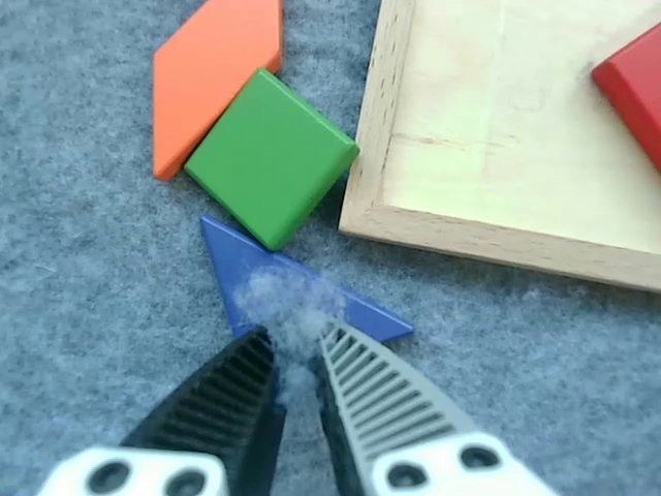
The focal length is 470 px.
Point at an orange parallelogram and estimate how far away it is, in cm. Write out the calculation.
Position in the image: (211, 76)
Opposite edges: (169, 38), (232, 101)
Size in pixels = √((232 − 169)² + (101 − 38)²) = 89 px
True size ≈ 2.6 cm
Distance from the camera = focal length × true size ÷ size in pixels = 470 × 2.6 ÷ 89 = 13.7 cm
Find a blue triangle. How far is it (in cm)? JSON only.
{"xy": [231, 254], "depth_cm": 12.4}
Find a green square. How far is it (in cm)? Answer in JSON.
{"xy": [270, 155], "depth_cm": 12.0}
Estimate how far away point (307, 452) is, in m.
0.124
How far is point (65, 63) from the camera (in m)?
0.137
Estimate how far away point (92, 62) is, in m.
0.137
